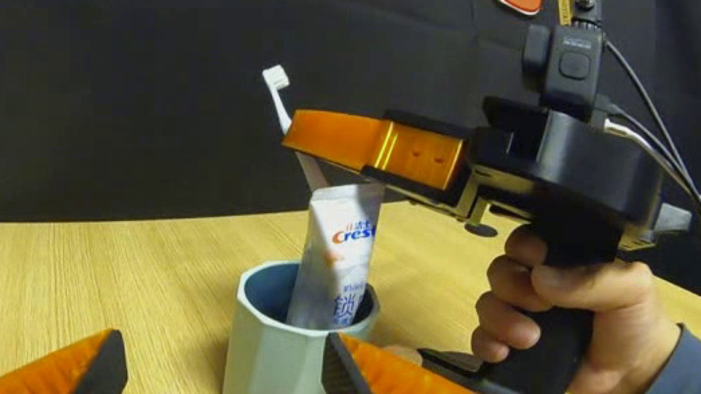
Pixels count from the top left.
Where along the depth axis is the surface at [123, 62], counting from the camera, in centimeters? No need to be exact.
37 centimeters.

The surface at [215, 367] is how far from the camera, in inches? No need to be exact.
It's about 11 inches away.

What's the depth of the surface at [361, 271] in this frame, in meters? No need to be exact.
It's 0.22 meters away.

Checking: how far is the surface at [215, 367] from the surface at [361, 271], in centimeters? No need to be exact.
approx 16 centimeters

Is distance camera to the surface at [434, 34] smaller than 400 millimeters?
No

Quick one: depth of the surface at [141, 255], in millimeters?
Roughly 408 millimeters.

